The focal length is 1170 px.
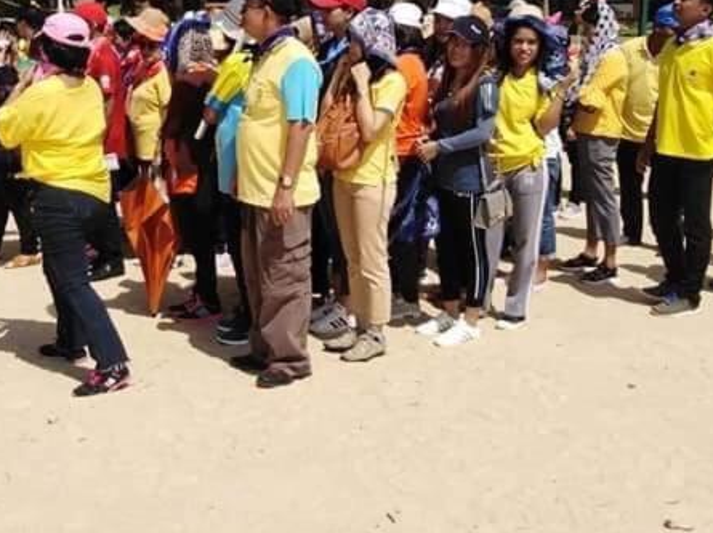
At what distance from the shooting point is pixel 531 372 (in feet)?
18.1

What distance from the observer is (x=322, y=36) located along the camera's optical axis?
5.78m

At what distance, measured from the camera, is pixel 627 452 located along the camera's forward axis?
4.64m

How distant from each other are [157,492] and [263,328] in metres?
1.18

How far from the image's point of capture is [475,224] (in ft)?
19.5

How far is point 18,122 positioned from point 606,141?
12.4 feet

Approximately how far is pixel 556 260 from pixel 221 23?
9.11ft

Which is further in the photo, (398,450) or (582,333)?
(582,333)

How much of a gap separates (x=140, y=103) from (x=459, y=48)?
2001 millimetres

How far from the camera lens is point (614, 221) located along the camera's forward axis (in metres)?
7.11

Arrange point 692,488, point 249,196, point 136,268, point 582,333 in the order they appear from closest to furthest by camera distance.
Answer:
point 692,488 < point 249,196 < point 582,333 < point 136,268

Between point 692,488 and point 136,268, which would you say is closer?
point 692,488

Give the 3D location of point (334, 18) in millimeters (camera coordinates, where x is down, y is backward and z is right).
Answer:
(-1179, -5486, -106)

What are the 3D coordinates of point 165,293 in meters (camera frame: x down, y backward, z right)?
(0.16, -6.89, -1.12)

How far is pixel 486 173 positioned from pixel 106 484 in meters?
2.54

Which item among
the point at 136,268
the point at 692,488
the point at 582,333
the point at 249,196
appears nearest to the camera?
the point at 692,488

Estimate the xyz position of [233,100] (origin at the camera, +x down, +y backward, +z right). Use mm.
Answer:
(-785, -5455, -581)

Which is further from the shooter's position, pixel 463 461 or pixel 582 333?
pixel 582 333

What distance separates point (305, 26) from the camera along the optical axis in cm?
528

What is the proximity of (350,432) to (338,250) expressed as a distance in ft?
5.40

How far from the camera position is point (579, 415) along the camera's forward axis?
16.4ft

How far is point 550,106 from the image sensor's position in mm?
6007

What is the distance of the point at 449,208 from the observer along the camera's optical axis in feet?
19.8
